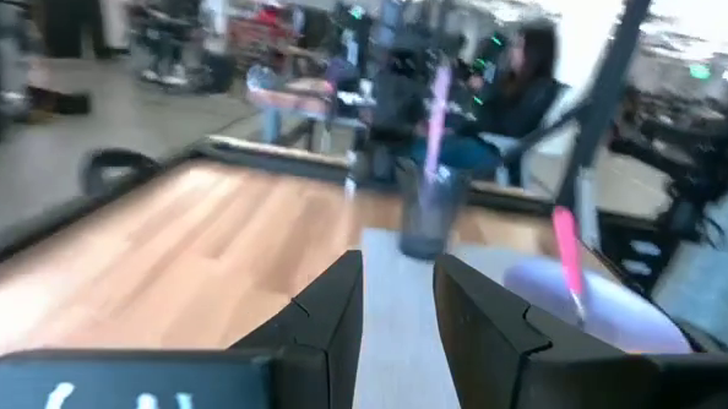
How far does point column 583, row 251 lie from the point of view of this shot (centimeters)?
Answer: I'd say 66.1cm.
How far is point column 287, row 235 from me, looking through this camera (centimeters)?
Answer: Looks like 55.4cm.
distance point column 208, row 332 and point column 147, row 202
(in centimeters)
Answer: Somewhere around 30.1cm.
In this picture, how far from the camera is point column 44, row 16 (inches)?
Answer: About 162.6in from the camera.
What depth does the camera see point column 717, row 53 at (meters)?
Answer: I'd estimate 2.399m.
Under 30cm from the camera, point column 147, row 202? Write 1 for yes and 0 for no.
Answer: 0
